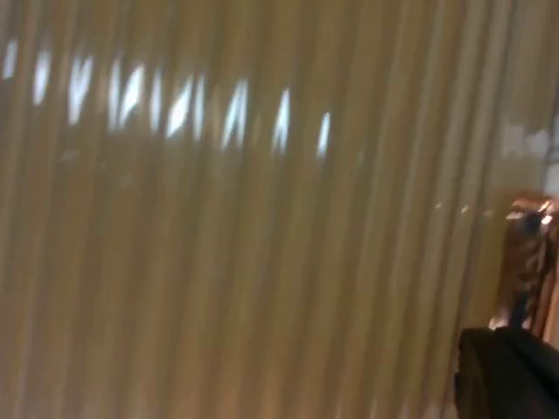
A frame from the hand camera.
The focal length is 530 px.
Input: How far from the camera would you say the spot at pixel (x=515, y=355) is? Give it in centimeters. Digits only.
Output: 10.2
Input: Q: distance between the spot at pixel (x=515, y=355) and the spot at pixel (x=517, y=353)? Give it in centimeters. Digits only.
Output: 0.1
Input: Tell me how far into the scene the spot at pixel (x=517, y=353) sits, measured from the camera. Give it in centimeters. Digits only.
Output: 10.3
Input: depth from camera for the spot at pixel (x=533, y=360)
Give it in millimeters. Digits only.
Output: 101
